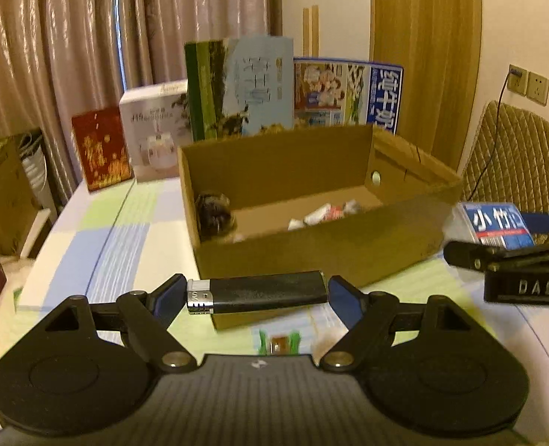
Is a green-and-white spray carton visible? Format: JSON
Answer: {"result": false}
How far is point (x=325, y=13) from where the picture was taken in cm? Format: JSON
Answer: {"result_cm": 74.0}
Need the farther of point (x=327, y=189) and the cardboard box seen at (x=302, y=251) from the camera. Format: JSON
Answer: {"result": "point (x=327, y=189)"}
